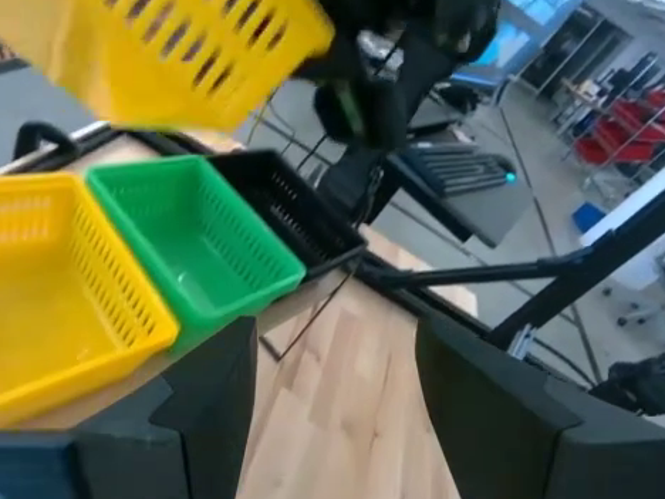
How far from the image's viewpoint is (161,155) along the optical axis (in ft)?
2.430

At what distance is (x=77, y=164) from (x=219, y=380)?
0.664 meters

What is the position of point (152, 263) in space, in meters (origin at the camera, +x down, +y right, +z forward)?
(0.010, -0.121, 0.301)

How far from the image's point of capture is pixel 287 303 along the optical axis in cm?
44.1

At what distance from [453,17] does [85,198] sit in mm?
262

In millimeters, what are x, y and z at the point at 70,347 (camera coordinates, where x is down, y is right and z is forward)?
(67, -178, 297)

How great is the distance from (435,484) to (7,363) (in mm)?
506

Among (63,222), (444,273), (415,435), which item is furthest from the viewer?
(444,273)

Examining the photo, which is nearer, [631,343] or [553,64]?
[631,343]

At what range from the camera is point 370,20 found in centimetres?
24.3

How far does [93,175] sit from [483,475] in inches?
13.40

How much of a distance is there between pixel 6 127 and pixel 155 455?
210.3 centimetres

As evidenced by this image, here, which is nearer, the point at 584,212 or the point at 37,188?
the point at 37,188

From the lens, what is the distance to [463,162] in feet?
4.083

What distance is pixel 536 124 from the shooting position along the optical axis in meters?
5.817

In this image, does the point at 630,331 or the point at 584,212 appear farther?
the point at 584,212

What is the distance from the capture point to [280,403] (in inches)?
21.30

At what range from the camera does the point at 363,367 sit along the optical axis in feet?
2.153

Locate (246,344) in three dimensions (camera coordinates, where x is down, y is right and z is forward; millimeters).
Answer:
(18, -17, 88)

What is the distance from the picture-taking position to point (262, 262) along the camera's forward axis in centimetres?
39.0

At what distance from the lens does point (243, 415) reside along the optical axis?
3.49 inches

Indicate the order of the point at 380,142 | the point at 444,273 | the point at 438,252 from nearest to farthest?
1. the point at 380,142
2. the point at 444,273
3. the point at 438,252

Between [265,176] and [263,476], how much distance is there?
317mm
